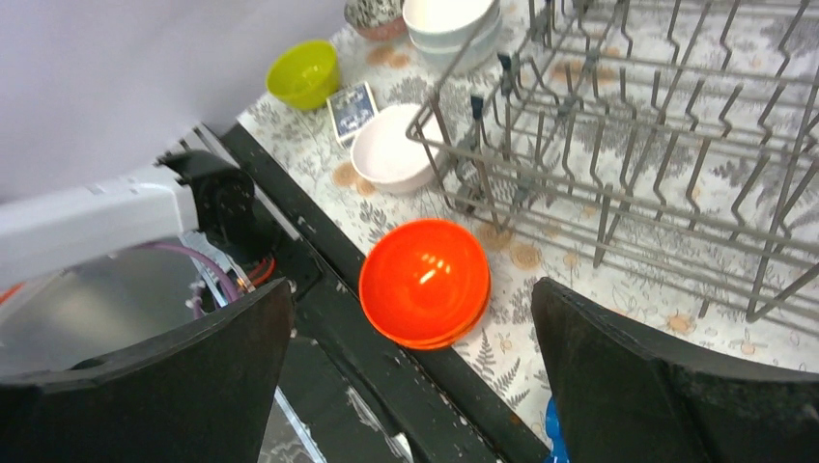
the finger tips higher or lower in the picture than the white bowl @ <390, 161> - lower
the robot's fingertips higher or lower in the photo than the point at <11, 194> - lower
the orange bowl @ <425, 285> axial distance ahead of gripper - 12.9 cm
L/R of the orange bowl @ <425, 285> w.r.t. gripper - right
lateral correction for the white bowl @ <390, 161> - left: 2.8 cm
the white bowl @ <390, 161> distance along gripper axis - 32.5 cm
